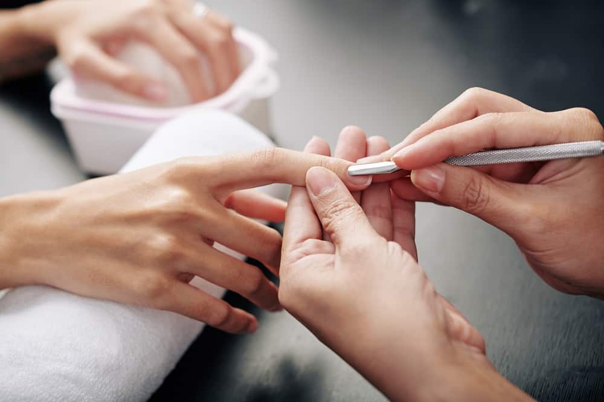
Has the surface at column 109, row 48 got more than 0.37m of space between it and the camera? Reply YES or NO.
YES
Which sits closer to the camera, the white bowl at column 135, row 118 or the surface at column 20, row 278, in this frame?
surface at column 20, row 278
what is distance of the surface at column 133, row 299 to the camera
Use meters.
0.364
What's the camera's distance to the surface at column 586, row 323 in meters?
0.395
what's the real distance the surface at column 133, row 299 to the white bowl at column 135, row 118
Use meters.
0.153
So how far is the surface at column 586, row 323 from the surface at column 20, row 278 in meters?
0.304
